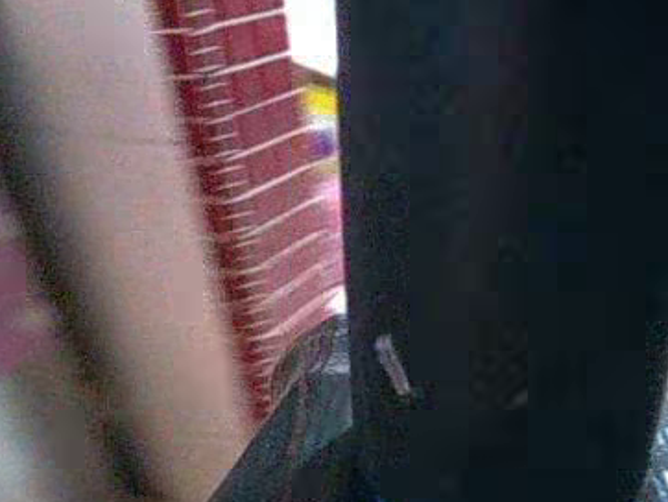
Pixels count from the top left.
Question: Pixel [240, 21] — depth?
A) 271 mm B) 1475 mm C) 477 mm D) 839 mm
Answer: D) 839 mm

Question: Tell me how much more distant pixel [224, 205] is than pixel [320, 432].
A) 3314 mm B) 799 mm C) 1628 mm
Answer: B) 799 mm

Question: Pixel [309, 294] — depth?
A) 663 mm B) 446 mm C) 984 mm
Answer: C) 984 mm

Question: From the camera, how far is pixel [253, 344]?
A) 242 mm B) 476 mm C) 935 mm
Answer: C) 935 mm

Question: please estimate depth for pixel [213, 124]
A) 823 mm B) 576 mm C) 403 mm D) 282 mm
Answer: A) 823 mm

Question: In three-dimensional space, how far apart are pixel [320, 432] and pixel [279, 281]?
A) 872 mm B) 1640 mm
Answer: A) 872 mm

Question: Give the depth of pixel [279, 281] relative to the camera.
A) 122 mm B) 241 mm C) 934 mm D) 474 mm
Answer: C) 934 mm

